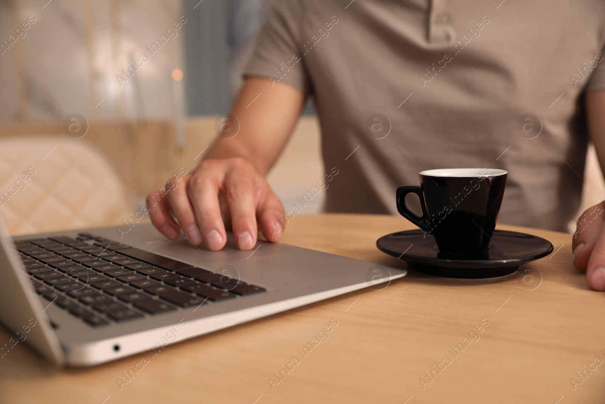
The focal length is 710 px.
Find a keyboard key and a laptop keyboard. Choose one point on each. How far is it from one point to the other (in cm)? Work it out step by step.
Keyboard key: at (155, 259), depth ≈ 58.1 cm
Laptop keyboard: at (118, 279), depth ≈ 50.8 cm
Gap across the image ≈ 1.5 cm
Depth gap = 58.1 - 50.8 = 7.3 cm
Distance = √(gap across the image² + depth gap²) = √(1.5² + 7.3²) = 7.5 cm
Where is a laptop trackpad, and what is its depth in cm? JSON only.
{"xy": [210, 255], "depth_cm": 61.9}
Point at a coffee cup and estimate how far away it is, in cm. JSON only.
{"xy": [457, 207], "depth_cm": 57.4}
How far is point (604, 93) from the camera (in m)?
0.913
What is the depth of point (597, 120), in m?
0.920
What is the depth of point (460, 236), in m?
0.576
